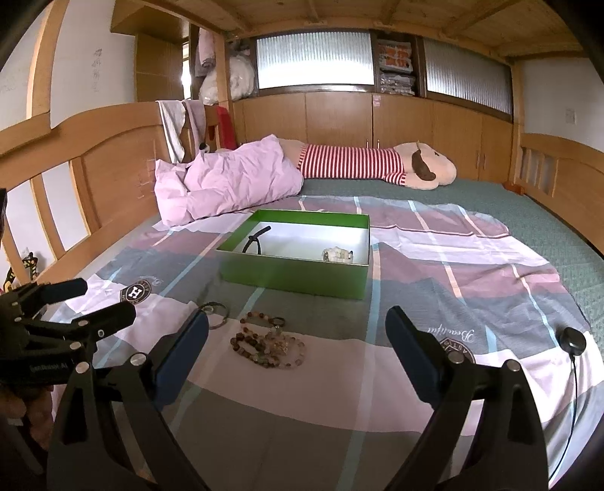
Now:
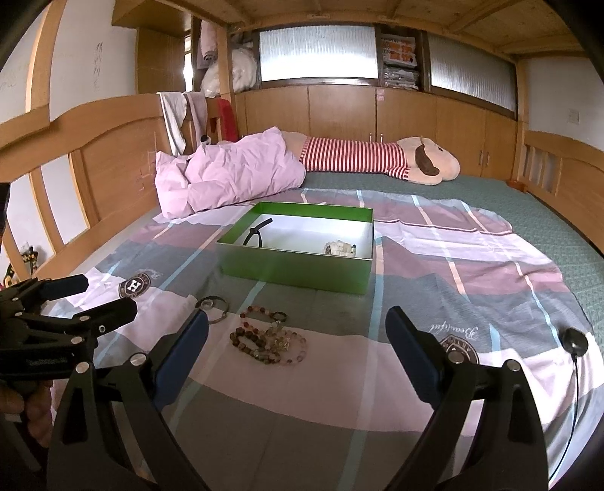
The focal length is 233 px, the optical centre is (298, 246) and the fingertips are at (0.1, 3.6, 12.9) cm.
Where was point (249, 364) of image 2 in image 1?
[249, 368]
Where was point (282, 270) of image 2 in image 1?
[281, 276]
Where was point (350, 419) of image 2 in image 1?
[348, 421]
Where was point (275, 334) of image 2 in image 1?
[274, 339]
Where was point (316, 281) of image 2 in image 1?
[314, 287]
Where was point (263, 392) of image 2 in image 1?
[263, 395]
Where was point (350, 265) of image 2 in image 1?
[347, 271]
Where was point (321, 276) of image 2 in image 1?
[318, 282]
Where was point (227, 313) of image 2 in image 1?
[227, 318]
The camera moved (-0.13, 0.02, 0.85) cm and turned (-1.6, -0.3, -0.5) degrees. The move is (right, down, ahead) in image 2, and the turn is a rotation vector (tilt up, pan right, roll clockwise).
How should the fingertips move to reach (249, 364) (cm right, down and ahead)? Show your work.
Same point in image 1: (249, 368)
Lens distortion: too large to triangulate
Estimated depth ≈ 27.0 cm
Right of the camera ≈ -6.3 cm
Down from the camera ≈ 15.3 cm
Offset = (right, down, depth) - fingertips = (-6.3, 15.3, 27.0) - (0.1, 3.6, 12.9) = (-6.4, 11.7, 14.1) cm
Between the fingers? no
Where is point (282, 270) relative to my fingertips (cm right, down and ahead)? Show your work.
Same point in image 1: (281, 276)
Lens distortion: small
Corrected for the turn = (281, 276) rotated by (1.6, 0.3, 0.5) degrees = (282, 269)
Shift in y = 269 - 270 = -1 px, too small to triangulate
Estimated depth ≈ 38.8 cm
Right of the camera = (x - centre x) · depth / focal length = (282 - 298) · 38.8 / 233 = -2.7 cm
Down from the camera = (y - centre y) · depth / focal length = (270 - 246) · 38.8 / 233 = 4.0 cm
Offset = (right, down, depth) - fingertips = (-2.7, 4.0, 38.8) - (0.1, 3.6, 12.9) = (-2.8, 0.4, 25.9) cm
Between the fingers? no
